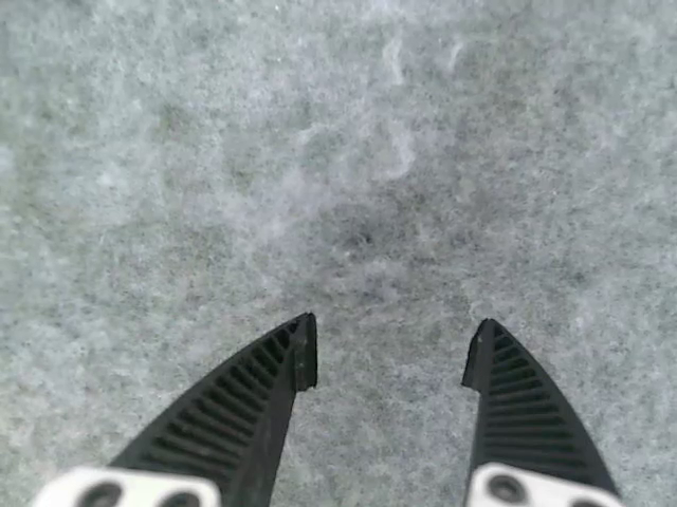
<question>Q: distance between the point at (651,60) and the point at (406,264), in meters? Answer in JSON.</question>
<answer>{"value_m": 0.095}</answer>
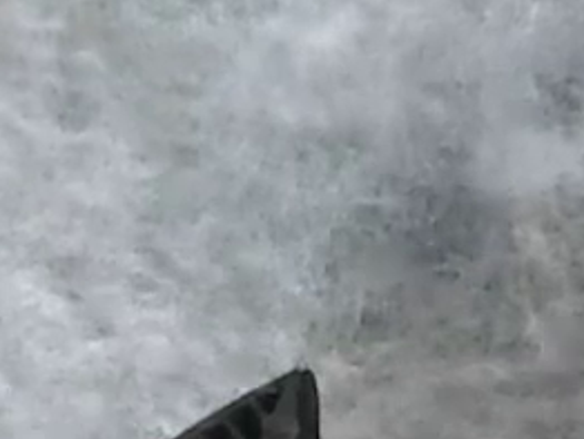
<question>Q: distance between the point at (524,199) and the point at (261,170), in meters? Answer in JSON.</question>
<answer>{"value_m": 0.037}</answer>
